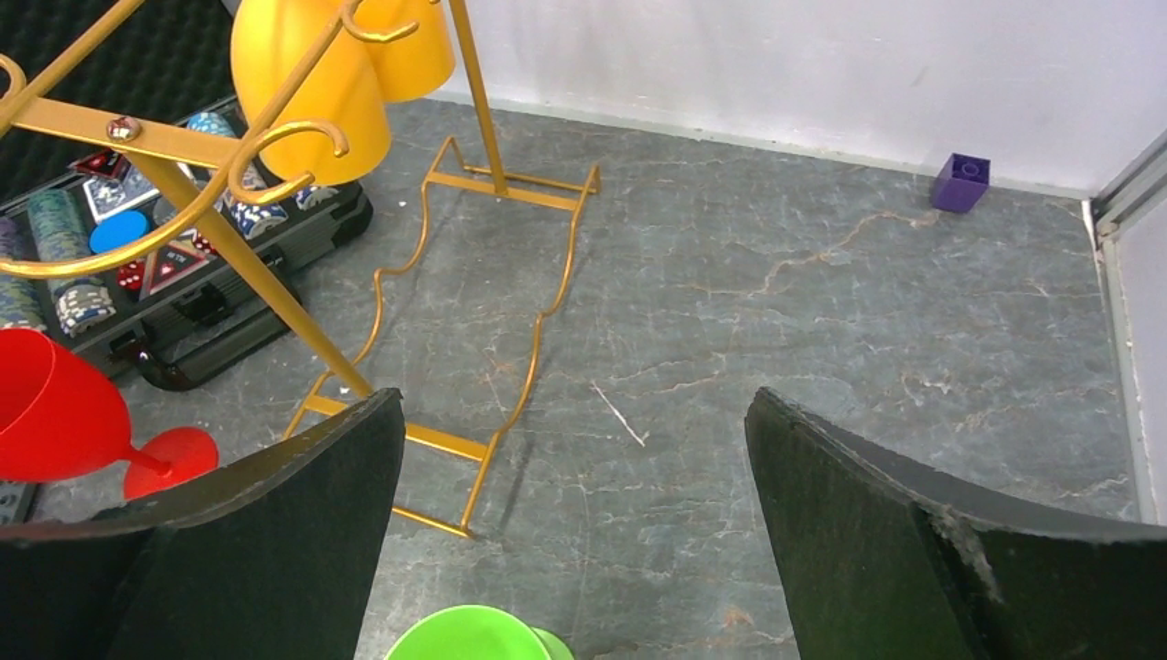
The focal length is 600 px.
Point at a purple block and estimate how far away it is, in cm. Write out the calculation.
Position in the image: (962, 182)
Endpoints: (956, 212), (967, 156)
Apparent size = sqrt((967 - 956)**2 + (212 - 156)**2) = 57 px
True size ~ 5.0 cm
Distance from the camera = focal length * true size / apparent size = 600 * 5.0 / 57 = 52.6 cm
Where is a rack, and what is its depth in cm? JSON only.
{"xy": [160, 145], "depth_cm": 17.9}
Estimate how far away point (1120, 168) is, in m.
0.544
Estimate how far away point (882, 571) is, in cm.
8.3
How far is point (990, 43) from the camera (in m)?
0.485
